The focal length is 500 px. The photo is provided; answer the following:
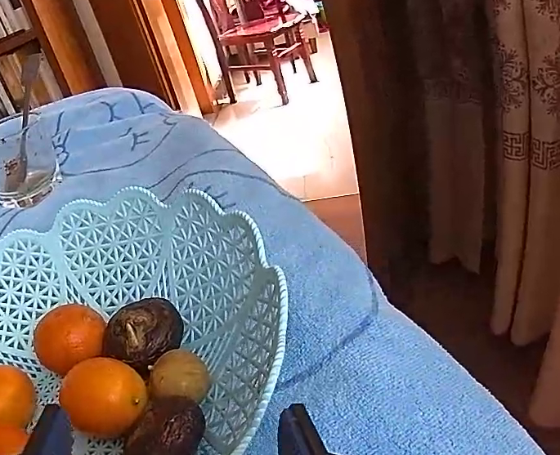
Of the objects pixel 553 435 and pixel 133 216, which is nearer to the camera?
pixel 133 216

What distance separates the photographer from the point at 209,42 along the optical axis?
9.056 ft

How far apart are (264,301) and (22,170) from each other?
1.029 feet

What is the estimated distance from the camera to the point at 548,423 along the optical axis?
30.79 inches

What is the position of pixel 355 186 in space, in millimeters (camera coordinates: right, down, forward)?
(282, -154, 1858)

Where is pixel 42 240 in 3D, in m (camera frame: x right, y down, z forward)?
(-0.136, 0.006, 0.268)

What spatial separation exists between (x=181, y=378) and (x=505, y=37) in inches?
28.84

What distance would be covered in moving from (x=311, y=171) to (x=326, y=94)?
87.2 centimetres

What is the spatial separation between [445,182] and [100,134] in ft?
2.723

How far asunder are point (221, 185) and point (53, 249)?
113mm

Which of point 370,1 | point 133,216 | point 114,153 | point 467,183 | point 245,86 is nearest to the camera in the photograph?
point 133,216

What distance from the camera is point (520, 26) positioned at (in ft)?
2.177

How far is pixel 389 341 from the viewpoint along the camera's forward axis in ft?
0.655

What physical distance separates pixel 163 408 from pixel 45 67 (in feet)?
4.220

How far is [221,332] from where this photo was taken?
0.729 ft

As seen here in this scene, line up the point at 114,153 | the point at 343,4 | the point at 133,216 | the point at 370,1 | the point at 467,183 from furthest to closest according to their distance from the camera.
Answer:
the point at 467,183, the point at 370,1, the point at 343,4, the point at 114,153, the point at 133,216

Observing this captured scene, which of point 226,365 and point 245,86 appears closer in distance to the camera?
point 226,365

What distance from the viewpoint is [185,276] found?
249 millimetres

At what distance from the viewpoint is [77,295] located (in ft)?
0.879

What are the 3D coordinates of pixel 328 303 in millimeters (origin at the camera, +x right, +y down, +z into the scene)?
(21, 33, 218)

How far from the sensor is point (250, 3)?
2.930 m

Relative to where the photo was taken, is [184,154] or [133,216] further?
[184,154]

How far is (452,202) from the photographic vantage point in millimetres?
1129
